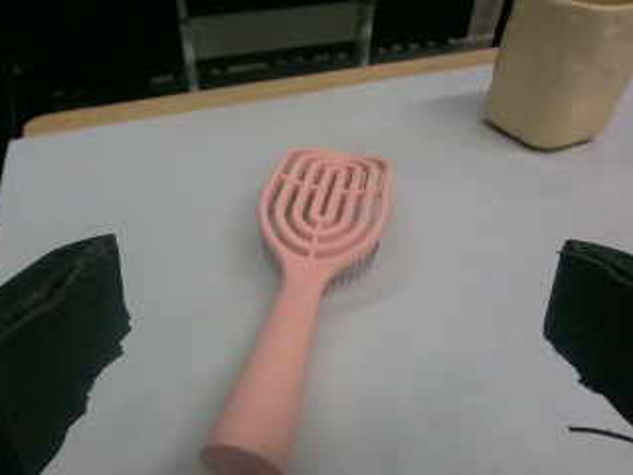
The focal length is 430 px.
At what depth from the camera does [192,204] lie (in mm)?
296

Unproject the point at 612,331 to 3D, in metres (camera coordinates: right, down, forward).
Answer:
(0.052, 0.017, 0.078)

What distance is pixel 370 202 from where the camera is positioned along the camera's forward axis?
0.797 feet

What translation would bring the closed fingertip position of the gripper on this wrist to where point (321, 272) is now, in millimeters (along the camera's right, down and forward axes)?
(-2, 11, 103)

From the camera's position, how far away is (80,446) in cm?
16.9

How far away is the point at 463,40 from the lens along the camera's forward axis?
2.266 m

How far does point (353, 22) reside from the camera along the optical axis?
1.814 m

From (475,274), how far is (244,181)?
0.571 ft

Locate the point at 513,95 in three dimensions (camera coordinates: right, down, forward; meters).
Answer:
(0.163, -0.117, 0.363)

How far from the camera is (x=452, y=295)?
0.241m

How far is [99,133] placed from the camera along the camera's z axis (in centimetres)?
37.1

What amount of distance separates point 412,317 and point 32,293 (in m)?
0.192

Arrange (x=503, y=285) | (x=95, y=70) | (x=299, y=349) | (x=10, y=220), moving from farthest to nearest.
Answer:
(x=95, y=70)
(x=10, y=220)
(x=503, y=285)
(x=299, y=349)

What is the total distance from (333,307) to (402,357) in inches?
1.73

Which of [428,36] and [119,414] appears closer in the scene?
[119,414]

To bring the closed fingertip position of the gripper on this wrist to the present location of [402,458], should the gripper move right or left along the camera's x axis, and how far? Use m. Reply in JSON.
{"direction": "right", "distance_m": 0.030}

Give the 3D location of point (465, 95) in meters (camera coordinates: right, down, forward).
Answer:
(0.156, -0.149, 0.458)

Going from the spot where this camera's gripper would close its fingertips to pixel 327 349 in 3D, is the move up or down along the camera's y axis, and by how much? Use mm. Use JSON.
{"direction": "down", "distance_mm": 48}

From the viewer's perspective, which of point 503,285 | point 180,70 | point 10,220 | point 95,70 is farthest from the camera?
point 180,70

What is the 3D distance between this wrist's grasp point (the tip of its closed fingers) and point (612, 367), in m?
0.061

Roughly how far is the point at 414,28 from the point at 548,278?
2.090 metres

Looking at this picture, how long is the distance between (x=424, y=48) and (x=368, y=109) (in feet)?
6.481

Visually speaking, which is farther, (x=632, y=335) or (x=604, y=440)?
(x=604, y=440)

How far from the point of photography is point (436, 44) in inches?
85.77

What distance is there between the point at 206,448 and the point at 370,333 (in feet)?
0.344

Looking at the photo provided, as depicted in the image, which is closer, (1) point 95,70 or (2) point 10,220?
(2) point 10,220

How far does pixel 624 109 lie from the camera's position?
0.443 meters
